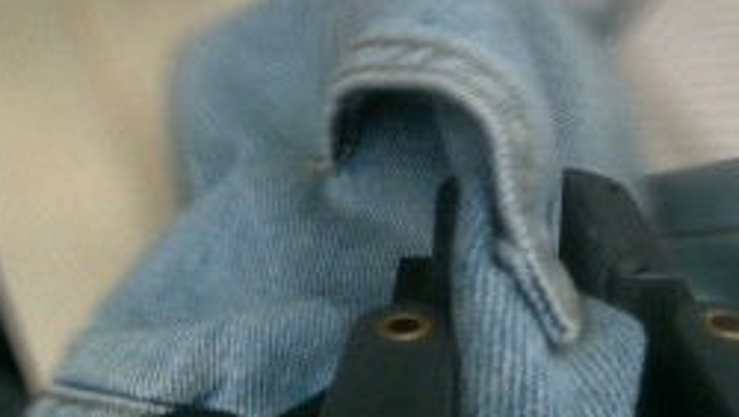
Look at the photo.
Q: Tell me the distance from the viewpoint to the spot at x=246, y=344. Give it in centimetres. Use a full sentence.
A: The estimated depth of the spot at x=246, y=344 from the camera is 10.0cm.
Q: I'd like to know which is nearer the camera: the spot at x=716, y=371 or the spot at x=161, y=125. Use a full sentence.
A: Of the spot at x=716, y=371 and the spot at x=161, y=125, nearest the camera position is the spot at x=716, y=371.
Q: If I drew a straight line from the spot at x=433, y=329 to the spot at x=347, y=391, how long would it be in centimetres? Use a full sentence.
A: The segment joining the spot at x=433, y=329 and the spot at x=347, y=391 has a length of 1.3cm.
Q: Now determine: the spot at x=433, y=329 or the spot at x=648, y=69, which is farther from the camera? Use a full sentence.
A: Between the spot at x=648, y=69 and the spot at x=433, y=329, the one that lies farther from the camera is the spot at x=648, y=69.
